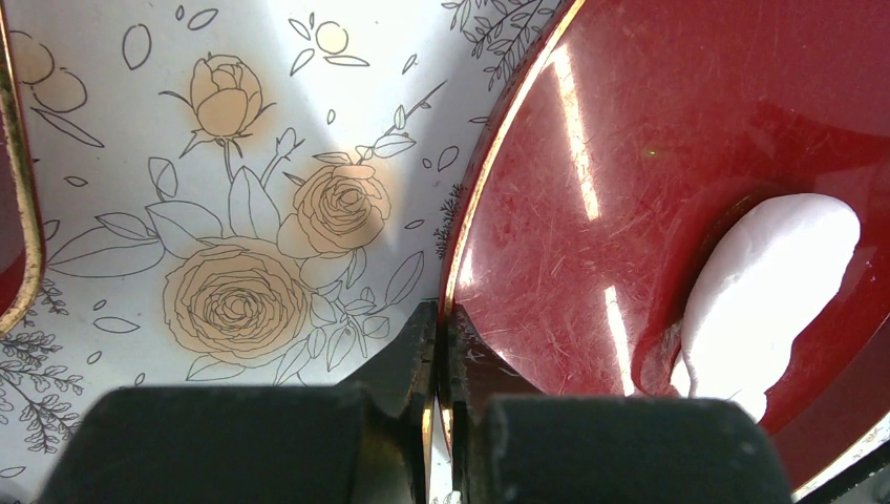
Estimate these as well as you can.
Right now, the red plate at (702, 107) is 0.112 meters from the gripper tips.
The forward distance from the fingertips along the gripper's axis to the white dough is 0.022 meters.
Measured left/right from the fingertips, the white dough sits 0.127 meters right.
